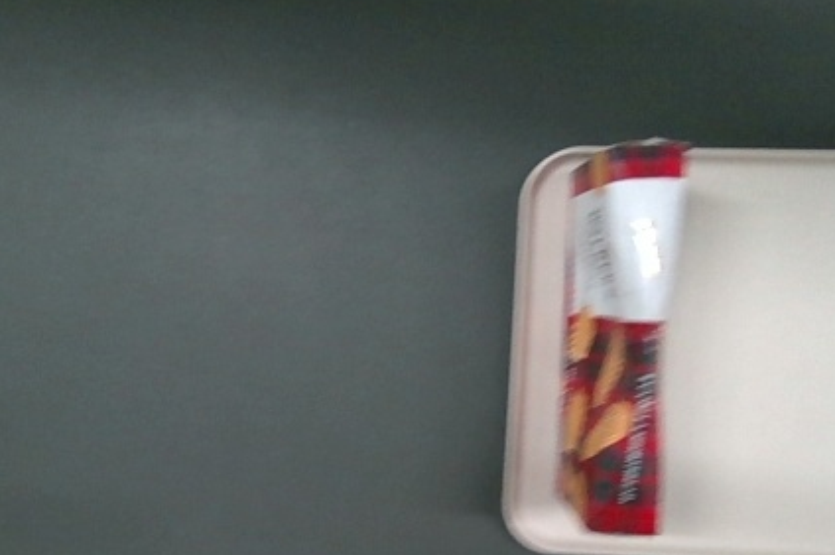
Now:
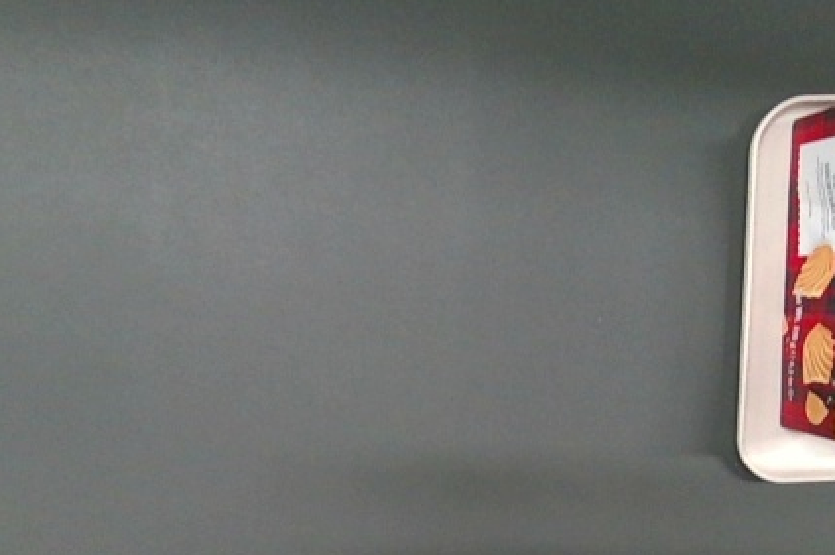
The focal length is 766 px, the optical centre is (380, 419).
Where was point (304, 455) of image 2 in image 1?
[72, 475]
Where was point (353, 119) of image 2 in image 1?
[125, 149]
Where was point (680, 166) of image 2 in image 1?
[453, 212]
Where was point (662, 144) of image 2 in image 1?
[435, 189]
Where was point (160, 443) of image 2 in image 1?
out of view
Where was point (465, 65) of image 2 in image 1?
[235, 101]
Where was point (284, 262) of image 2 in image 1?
[58, 286]
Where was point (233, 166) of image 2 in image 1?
[12, 190]
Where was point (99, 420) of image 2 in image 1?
out of view
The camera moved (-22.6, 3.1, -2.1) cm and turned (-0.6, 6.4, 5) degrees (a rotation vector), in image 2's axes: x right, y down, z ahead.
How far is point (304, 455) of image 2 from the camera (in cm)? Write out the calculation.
In image 1: (72, 475)
Lens distortion: small
Corrected for the turn = (72, 475) rotated by (0.6, -6.4, -5) degrees = (-26, 502)
Shift in x = -26 - 304 = -330 px
Pixels from centre = -26 - 380 = -406 px
Depth = (focal length × move right - pixels from centre × move ahead) / shift = (766 × (-22.6) - (-406) × (-2.1)) / (-330) = (-17311.6 - 852.6) / (-330) = -18164.2 / (-330) = 55.0 cm
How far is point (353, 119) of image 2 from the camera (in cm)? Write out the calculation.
In image 1: (125, 149)
Lens distortion: small
Corrected for the turn = (125, 149) rotated by (0.6, -6.4, -5) degrees = (0, 155)
Shift in x = 0 - 353 = -353 px
Pixels from centre = 0 - 380 = -380 px
Depth = (focal length × move right - pixels from centre × move ahead) / shift = (766 × (-22.6) - (-380) × (-2.1)) / (-353) = (-17311.6 - 798) / (-353) = -18109.6 / (-353) = 51.3 cm
